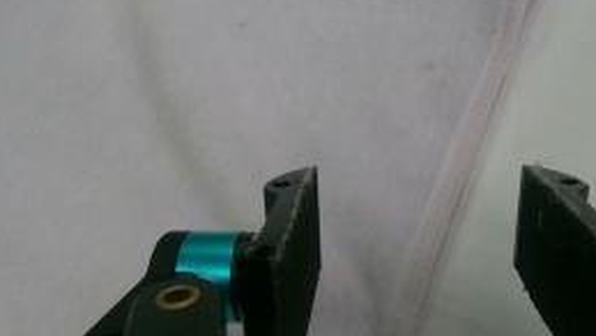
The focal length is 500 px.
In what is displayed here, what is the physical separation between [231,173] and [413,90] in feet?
0.202

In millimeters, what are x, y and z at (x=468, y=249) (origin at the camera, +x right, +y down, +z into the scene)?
(43, 21, 121)

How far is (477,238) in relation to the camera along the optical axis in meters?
0.122

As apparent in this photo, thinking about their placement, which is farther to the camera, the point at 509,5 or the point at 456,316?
the point at 509,5

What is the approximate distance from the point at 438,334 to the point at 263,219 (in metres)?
0.058

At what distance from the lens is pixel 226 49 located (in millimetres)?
189

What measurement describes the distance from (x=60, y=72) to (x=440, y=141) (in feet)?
0.496

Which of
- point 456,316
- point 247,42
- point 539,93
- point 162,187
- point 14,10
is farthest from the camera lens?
point 14,10

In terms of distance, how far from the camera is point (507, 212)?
12.3 cm

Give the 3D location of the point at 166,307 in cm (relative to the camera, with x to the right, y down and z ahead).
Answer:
(-1.6, 1.8, 6.6)

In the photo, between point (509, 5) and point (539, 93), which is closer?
point (539, 93)

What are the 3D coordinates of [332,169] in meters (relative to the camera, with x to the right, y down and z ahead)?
(0.010, 0.000, 0.146)

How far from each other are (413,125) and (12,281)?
0.415ft

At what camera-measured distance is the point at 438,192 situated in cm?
13.2

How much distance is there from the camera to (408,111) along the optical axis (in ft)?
0.491

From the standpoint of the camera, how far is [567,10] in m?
0.154

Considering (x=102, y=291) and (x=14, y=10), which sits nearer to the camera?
(x=102, y=291)

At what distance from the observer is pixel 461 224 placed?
12.5 centimetres

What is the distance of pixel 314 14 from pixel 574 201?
13.4 cm

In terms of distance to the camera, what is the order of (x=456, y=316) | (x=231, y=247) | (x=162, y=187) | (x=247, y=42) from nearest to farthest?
(x=231, y=247) → (x=456, y=316) → (x=162, y=187) → (x=247, y=42)

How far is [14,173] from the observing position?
0.604 feet

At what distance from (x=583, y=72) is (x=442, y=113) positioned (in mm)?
44

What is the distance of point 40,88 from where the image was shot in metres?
0.207
